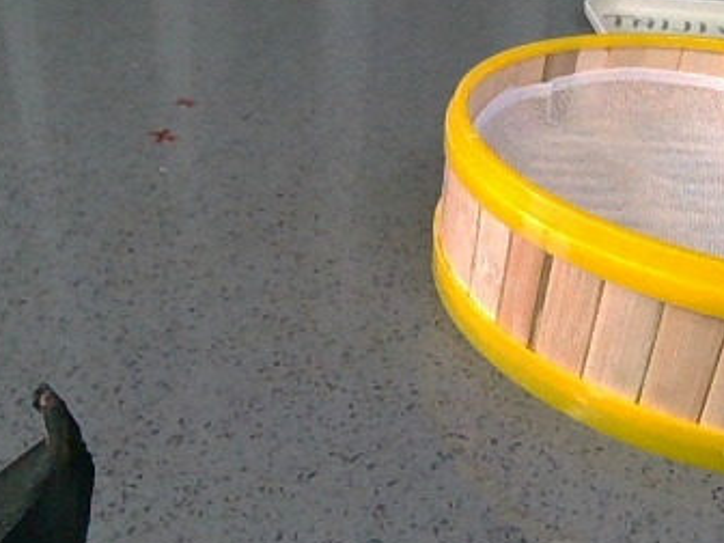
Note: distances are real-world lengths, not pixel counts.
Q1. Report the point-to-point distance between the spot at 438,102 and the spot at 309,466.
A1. 30.3 centimetres

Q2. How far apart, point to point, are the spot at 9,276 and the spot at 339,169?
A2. 16.1 centimetres

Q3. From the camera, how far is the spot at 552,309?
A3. 25.9 centimetres

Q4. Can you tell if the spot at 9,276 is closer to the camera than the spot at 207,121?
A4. yes

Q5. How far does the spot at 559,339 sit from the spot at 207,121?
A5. 26.4 centimetres

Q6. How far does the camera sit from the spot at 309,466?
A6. 24.5 centimetres

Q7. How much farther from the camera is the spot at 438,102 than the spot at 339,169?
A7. 8.4 centimetres

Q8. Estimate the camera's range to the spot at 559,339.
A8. 26.2 centimetres

